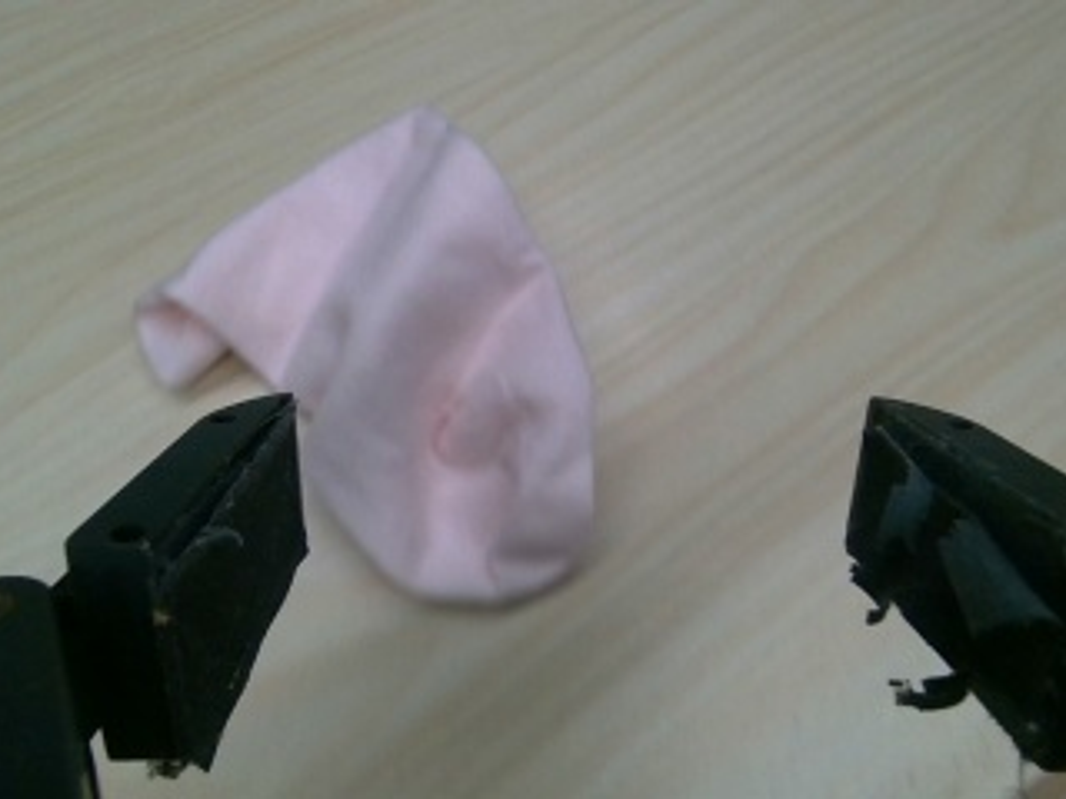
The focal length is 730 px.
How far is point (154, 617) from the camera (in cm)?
6.5
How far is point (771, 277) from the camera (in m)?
0.209
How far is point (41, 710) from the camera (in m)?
0.054
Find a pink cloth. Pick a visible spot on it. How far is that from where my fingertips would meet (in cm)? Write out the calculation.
Where the fingertips would meet: pixel (574, 447), depth ≈ 11.4 cm
Pink cloth: pixel (481, 421), depth ≈ 18.2 cm
Ahead = object depth - fingertip depth = 18.2 - 11.4 = 6.8 cm
Right of the fingertips ≈ -1.8 cm
Down from the fingertips ≈ -0.2 cm
Distance = √(ahead² + right² + down²) = √(6.8² + (-1.8)² + (-0.2)²) = 7.0 cm
